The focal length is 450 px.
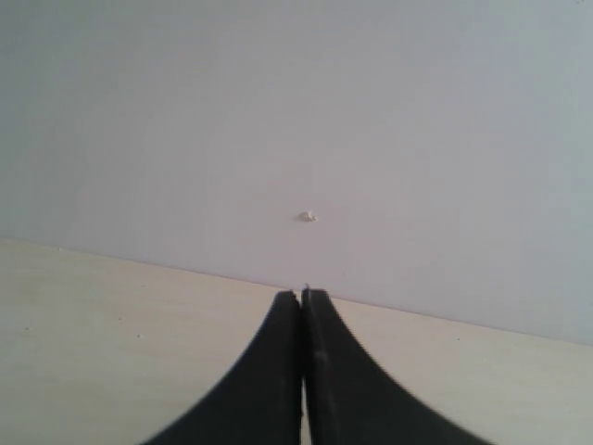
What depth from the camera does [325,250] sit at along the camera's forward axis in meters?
0.671

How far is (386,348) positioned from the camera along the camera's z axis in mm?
606

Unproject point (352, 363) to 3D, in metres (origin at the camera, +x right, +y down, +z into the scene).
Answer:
(0.010, 0.028, 0.080)

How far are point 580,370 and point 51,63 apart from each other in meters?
0.846

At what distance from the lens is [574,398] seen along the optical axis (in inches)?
23.85

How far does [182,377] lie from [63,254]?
0.960 feet

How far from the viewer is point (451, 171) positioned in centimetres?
63.5

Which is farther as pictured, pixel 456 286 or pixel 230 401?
pixel 456 286

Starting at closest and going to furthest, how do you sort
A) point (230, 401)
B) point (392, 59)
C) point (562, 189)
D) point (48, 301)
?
1. point (230, 401)
2. point (48, 301)
3. point (392, 59)
4. point (562, 189)

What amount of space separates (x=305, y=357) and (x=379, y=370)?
23 millimetres

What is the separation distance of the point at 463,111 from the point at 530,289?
1.019ft

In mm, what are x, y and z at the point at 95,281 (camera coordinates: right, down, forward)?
(-255, 102, 589)

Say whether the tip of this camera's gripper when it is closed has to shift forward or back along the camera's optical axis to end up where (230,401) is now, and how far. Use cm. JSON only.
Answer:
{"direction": "back", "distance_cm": 4.9}

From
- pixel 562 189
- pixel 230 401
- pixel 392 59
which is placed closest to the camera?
pixel 230 401

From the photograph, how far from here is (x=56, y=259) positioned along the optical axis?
2.027 ft

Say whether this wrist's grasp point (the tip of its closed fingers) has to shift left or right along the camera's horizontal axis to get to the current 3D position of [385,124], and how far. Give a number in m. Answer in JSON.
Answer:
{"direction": "right", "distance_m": 0.119}

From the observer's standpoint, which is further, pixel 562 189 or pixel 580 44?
pixel 562 189

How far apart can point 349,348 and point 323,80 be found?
20.79 inches

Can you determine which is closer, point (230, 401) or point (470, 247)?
point (230, 401)

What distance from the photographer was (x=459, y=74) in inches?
23.12

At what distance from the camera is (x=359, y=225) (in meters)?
0.659

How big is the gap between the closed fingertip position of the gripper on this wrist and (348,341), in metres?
0.033

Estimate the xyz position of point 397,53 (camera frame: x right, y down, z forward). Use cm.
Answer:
(12.9, -18.6, 57.4)

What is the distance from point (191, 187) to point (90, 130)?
14.5 centimetres

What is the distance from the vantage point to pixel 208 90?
0.579 meters

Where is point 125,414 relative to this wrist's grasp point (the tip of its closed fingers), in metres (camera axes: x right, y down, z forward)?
(-0.146, 0.149, 0.272)

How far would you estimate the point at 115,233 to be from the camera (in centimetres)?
64.5
